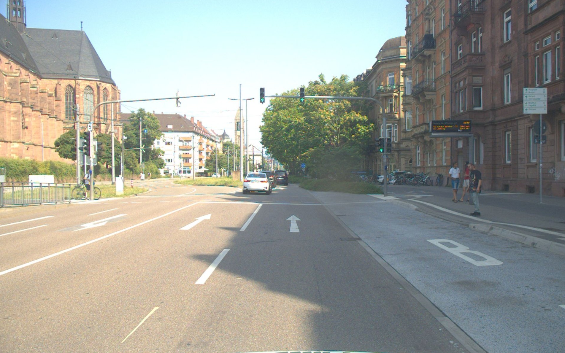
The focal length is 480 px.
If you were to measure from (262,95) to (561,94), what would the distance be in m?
14.8

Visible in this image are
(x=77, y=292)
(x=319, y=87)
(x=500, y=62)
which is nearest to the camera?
(x=77, y=292)

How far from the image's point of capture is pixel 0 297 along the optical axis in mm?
5796

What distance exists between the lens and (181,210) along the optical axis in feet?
59.4

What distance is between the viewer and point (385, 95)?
6564 cm

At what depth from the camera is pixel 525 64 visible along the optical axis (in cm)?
2680

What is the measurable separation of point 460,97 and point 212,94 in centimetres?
1779

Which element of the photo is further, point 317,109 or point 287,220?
point 317,109

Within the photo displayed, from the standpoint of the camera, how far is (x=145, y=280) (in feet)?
22.5

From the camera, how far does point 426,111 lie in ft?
151

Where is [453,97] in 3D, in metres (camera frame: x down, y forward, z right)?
(-5.42, 34.40, 12.33)

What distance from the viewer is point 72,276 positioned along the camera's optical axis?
701 cm

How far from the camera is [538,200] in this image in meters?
20.5

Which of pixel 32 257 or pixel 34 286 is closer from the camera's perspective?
pixel 34 286

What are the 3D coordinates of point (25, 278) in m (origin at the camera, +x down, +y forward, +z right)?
(1.38, 6.87, -3.66)

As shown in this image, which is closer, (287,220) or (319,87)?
(287,220)

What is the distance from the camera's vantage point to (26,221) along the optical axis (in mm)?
15915

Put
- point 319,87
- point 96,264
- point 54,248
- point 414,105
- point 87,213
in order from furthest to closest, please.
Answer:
1. point 319,87
2. point 414,105
3. point 87,213
4. point 54,248
5. point 96,264

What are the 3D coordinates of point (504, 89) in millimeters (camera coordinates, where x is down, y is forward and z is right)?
(-5184, 29701, 13813)

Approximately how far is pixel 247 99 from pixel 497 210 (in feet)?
115

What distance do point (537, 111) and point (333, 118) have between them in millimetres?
46702

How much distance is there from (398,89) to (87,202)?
158 feet

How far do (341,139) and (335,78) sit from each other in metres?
9.13
